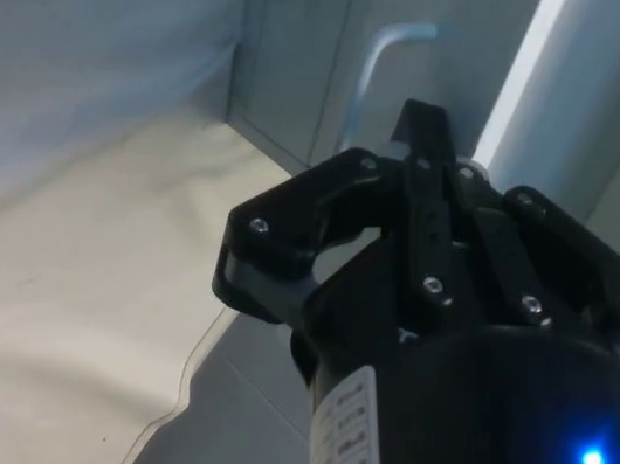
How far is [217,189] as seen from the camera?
25.04 inches

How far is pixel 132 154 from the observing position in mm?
543

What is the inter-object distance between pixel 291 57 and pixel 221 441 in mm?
1202

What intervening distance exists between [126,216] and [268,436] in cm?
97.9

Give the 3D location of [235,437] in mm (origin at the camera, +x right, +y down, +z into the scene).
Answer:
(-159, 440, 1524)

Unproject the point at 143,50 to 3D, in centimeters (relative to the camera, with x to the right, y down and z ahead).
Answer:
(-11.4, -12.4, 49.4)

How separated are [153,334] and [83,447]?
0.466 ft

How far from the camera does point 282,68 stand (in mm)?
530

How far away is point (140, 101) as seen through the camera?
51.7 cm

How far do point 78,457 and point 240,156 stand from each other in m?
0.359

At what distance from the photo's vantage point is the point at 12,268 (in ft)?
1.731

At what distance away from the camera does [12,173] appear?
0.478 m

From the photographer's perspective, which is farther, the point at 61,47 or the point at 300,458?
the point at 300,458

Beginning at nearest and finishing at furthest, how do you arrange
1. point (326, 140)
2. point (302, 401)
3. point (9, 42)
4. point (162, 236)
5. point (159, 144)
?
point (9, 42), point (326, 140), point (159, 144), point (162, 236), point (302, 401)

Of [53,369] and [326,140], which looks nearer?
[326,140]

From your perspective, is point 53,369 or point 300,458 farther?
point 300,458

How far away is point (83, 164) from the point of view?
0.516m

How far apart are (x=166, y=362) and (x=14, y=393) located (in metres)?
0.165

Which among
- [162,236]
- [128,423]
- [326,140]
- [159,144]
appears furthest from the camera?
[128,423]

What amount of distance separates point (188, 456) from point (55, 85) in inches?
52.40

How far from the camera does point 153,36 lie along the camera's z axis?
0.494 metres

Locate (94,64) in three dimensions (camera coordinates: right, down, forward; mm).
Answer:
(-142, -110, 474)

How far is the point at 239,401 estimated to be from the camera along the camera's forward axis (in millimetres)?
1498
